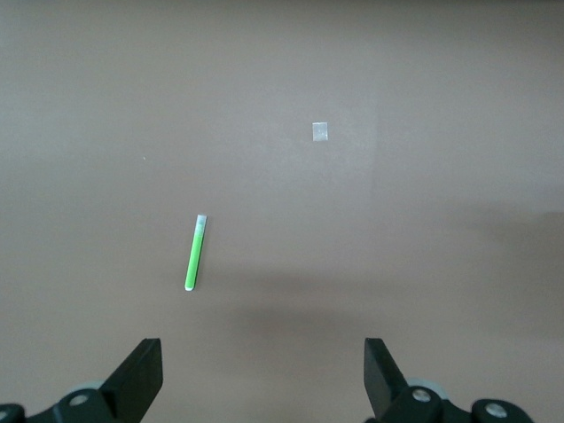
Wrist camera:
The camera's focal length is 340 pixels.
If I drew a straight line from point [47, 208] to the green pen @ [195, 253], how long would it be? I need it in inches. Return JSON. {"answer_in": 10.6}
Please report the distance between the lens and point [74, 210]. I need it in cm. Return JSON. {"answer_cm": 58.6}
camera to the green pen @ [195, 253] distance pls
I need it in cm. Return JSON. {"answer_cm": 57.3}
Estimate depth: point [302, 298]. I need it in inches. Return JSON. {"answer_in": 22.7}
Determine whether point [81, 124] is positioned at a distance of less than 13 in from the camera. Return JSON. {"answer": false}
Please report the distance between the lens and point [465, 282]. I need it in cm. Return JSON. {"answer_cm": 55.7}
